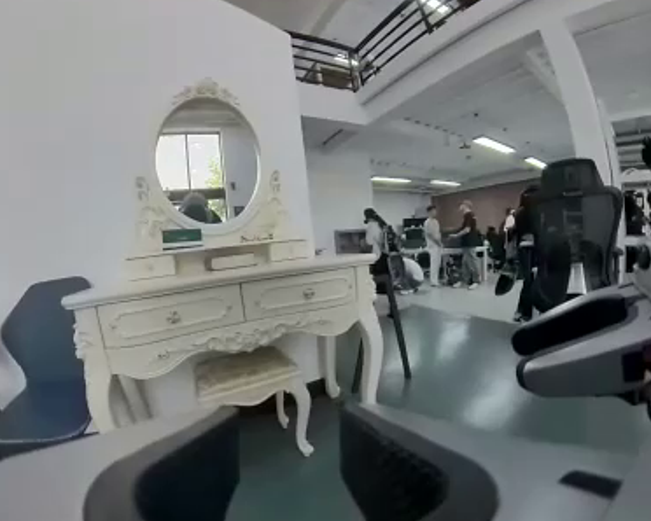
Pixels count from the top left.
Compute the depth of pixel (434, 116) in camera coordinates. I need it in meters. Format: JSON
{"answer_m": 3.50}
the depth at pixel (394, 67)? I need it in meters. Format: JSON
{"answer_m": 2.69}
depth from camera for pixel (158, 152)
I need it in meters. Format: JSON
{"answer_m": 0.88}
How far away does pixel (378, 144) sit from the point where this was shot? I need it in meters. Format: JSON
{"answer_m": 4.22}
